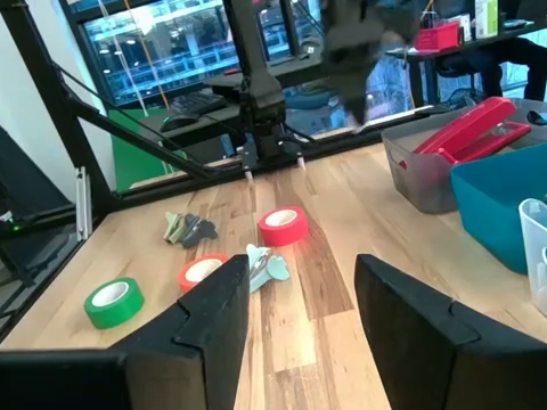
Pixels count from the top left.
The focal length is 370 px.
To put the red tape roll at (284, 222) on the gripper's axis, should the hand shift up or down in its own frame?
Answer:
down
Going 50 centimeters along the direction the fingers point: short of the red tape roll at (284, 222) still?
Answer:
no
